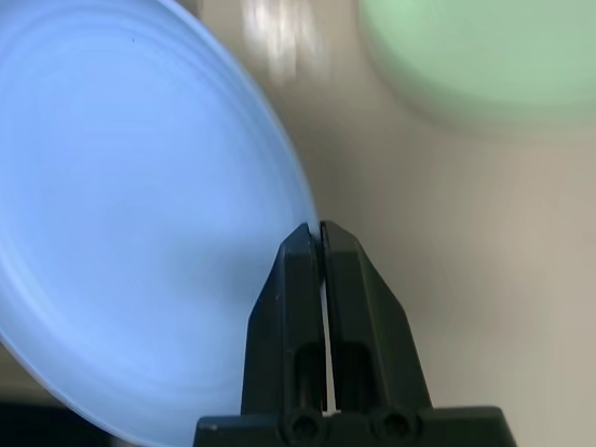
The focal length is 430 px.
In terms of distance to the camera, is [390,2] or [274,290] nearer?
[274,290]

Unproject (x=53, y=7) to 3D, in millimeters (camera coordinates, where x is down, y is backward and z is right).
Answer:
(-73, -139, -83)

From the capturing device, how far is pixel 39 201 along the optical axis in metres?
0.18

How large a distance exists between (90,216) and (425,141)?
16.4 centimetres

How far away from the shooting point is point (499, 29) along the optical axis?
198mm

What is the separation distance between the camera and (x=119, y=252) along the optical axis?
0.17 m

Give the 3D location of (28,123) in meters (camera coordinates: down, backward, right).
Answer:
(-0.040, -0.165, -0.108)

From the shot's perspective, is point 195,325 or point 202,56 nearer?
point 202,56

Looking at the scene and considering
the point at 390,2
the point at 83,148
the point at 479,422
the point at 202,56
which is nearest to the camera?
the point at 479,422

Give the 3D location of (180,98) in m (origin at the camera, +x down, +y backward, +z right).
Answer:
(-0.042, -0.142, -0.040)

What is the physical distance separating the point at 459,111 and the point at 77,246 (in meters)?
0.19

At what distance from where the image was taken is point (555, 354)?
18.0 cm

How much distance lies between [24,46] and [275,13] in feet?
0.57

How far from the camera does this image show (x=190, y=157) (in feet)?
0.49

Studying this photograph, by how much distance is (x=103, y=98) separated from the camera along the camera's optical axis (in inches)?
5.94

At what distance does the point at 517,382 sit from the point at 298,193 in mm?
133

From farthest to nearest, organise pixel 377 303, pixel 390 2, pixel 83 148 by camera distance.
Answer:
1. pixel 390 2
2. pixel 83 148
3. pixel 377 303

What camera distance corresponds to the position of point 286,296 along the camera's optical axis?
0.10m

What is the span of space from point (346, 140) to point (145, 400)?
167 mm

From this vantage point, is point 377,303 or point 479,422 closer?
point 479,422

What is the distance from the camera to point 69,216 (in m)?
0.18

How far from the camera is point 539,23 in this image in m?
0.19

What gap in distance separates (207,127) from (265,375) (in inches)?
3.55
